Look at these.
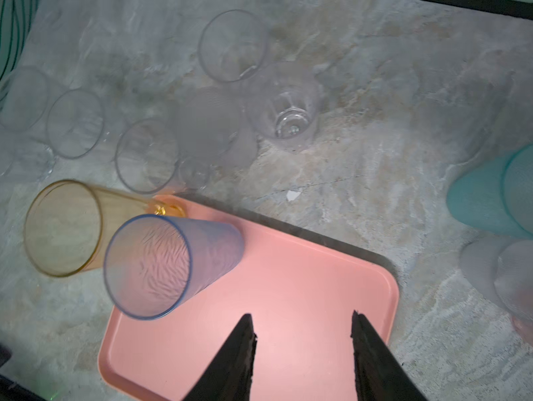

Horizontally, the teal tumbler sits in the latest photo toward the right.
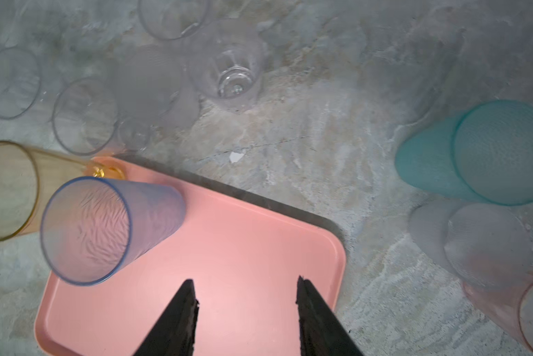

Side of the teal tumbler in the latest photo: right.
